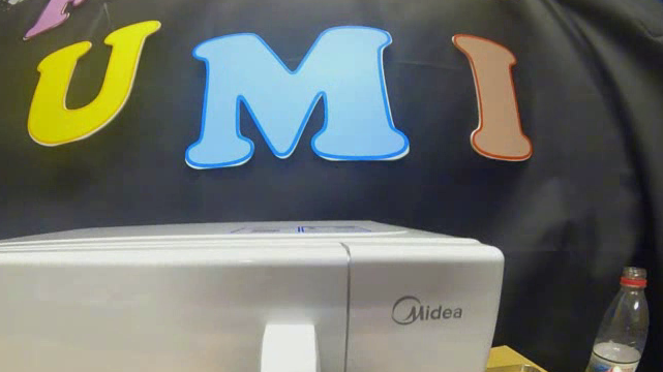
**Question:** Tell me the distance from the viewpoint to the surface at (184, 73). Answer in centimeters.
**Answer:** 51.8 cm or so.

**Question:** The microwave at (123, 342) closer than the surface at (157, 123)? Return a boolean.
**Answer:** True

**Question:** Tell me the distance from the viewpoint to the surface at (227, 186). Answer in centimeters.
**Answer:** 48.5 cm, roughly.

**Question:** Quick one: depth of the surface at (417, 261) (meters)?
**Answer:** It's roughly 0.124 m from the lens.

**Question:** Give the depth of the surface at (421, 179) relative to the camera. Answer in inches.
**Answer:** Looks like 20.3 in.

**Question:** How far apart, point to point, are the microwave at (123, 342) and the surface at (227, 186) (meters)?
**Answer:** About 0.390 m, straight-line.

